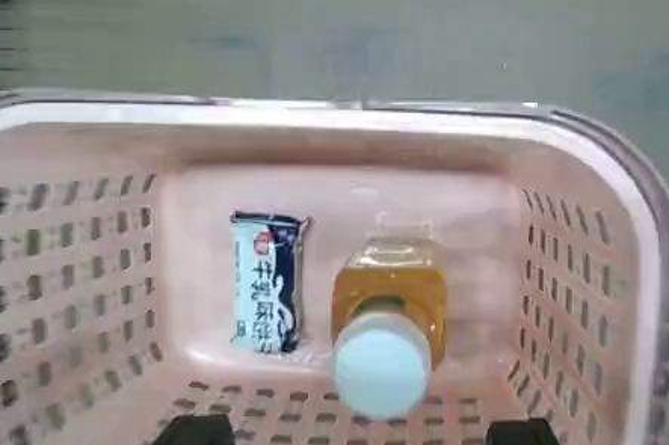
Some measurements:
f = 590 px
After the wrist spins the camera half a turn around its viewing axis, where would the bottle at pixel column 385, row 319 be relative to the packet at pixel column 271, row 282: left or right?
left
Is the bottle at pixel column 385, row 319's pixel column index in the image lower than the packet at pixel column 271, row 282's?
no
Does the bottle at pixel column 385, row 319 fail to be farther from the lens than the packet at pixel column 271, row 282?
yes
